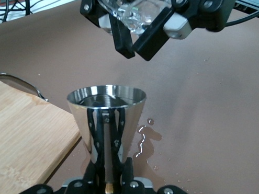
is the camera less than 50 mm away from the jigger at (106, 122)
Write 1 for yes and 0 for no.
0
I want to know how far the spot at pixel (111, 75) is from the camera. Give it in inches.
14.3 in.
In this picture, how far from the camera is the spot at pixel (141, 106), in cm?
11.2 cm.
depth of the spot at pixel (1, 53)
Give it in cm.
33.4 cm.
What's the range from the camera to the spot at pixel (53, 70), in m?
0.336 m.
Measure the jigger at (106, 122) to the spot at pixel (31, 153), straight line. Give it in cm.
14.3 cm.
